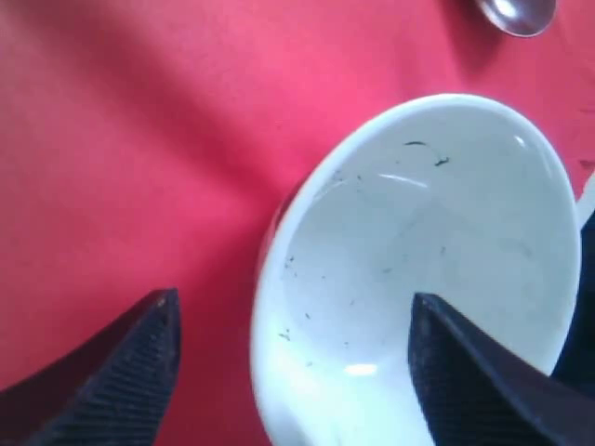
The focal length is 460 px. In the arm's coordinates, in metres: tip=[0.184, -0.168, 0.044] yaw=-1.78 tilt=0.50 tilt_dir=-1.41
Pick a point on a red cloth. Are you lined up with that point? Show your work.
Red cloth: pixel (162, 123)
Going straight down, the gripper lands at: (234, 267)
Error right in the picture ≈ -0.023 m
Error up in the picture ≈ 0.050 m
Picture right, in the arm's axes = (cos(yaw), sin(yaw)) = (cos(-1.78), sin(-1.78)) = (-0.208, -0.978)
Picture up, in the arm's axes = (-sin(yaw), cos(yaw)) = (0.978, -0.208)
Move = error right * picture right + error up * picture up = -0.023 * (-0.208, -0.978) + 0.050 * (0.978, -0.208) = (0.054, 0.012) m
Goal = tip + move = (0.184, -0.168) + (0.054, 0.012) = (0.238, -0.156) m
Distance to move = sqrt(0.054^2 + 0.012^2) = 0.055 m
Lined up (within 0.02 m)? 0.055 >= 0.02, so no
